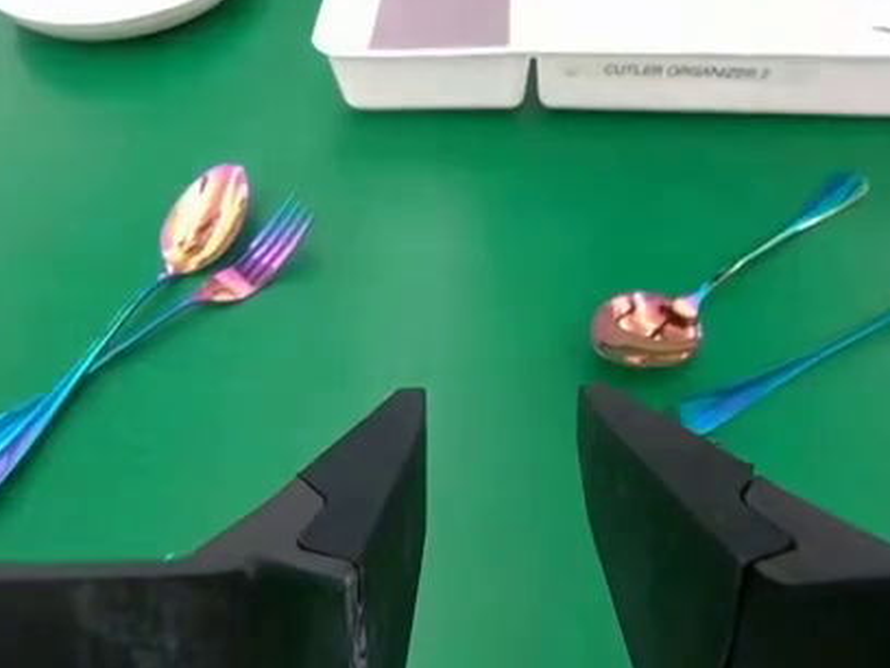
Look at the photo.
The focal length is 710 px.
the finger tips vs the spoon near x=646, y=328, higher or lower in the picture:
Lower.
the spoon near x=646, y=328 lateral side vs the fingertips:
Right.
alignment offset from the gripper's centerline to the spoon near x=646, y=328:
Right 7.8 centimeters, then down 5.9 centimeters.
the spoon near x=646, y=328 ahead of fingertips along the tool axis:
19.0 centimeters.
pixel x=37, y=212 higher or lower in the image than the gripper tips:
Higher.
